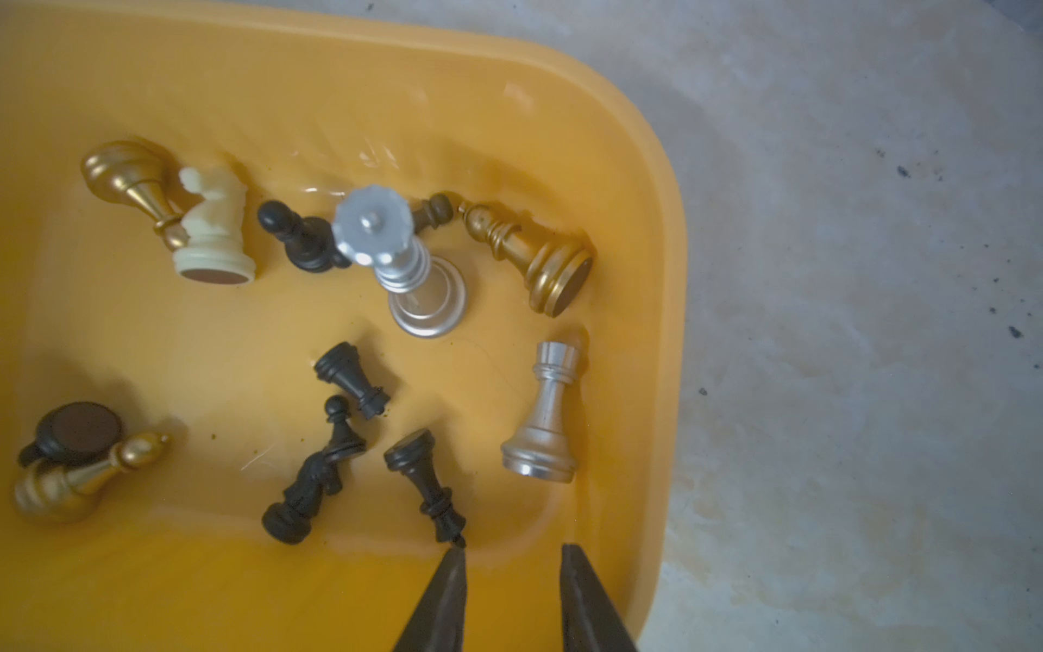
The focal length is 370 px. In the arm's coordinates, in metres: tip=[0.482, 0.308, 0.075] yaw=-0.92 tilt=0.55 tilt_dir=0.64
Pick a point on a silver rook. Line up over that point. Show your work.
Silver rook: pixel (544, 418)
Spot straight below the gripper: (517, 485)
Error right in the image ≈ 0.009 m
Error up in the image ≈ 0.027 m
Image right, in the arm's axes = (cos(yaw), sin(yaw)) = (cos(-0.92), sin(-0.92)) = (0.606, -0.796)
Image up, in the arm's axes = (-sin(yaw), cos(yaw)) = (0.796, 0.606)
Move = error right × image right + error up × image up = 0.009 × (0.606, -0.796) + 0.027 × (0.796, 0.606) = (0.027, 0.009) m
Goal = tip + move = (0.482, 0.308) + (0.027, 0.009) = (0.509, 0.317) m
Distance to move = √(0.027² + 0.009²) = 0.028 m
Lined up already (within 0.02 m)? 0.028 ≥ 0.02, so no
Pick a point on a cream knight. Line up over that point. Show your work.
Cream knight: pixel (215, 226)
Spot straight below the gripper: (517, 485)
Error right in the image ≈ -0.116 m
Error up in the image ≈ 0.094 m
Image right, in the arm's axes = (cos(yaw), sin(yaw)) = (cos(-0.92), sin(-0.92)) = (0.606, -0.796)
Image up, in the arm's axes = (-sin(yaw), cos(yaw)) = (0.796, 0.606)
Move = error right × image right + error up × image up = -0.116 × (0.606, -0.796) + 0.094 × (0.796, 0.606) = (0.005, 0.149) m
Goal = tip + move = (0.482, 0.308) + (0.005, 0.149) = (0.487, 0.457) m
Distance to move = √(0.005² + 0.149²) = 0.149 m
Lined up already (within 0.02 m)? 0.149 ≥ 0.02, so no
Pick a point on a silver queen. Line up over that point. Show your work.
Silver queen: pixel (394, 249)
Spot straight below the gripper: (517, 485)
Error right in the image ≈ -0.030 m
Error up in the image ≈ 0.071 m
Image right, in the arm's axes = (cos(yaw), sin(yaw)) = (cos(-0.92), sin(-0.92)) = (0.606, -0.796)
Image up, in the arm's axes = (-sin(yaw), cos(yaw)) = (0.796, 0.606)
Move = error right × image right + error up × image up = -0.030 × (0.606, -0.796) + 0.071 × (0.796, 0.606) = (0.038, 0.067) m
Goal = tip + move = (0.482, 0.308) + (0.038, 0.067) = (0.520, 0.375) m
Distance to move = √(0.038² + 0.067²) = 0.077 m
Lined up already (within 0.02 m)? 0.077 ≥ 0.02, so no
